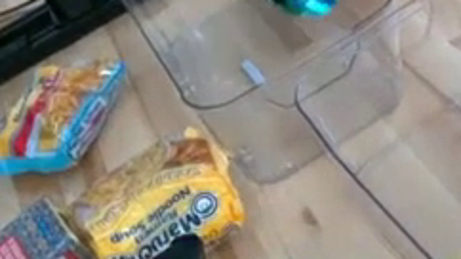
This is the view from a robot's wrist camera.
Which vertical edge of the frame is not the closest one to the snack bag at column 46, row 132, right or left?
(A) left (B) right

(B) right

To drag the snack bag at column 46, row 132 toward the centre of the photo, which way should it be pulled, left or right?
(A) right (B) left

(A) right

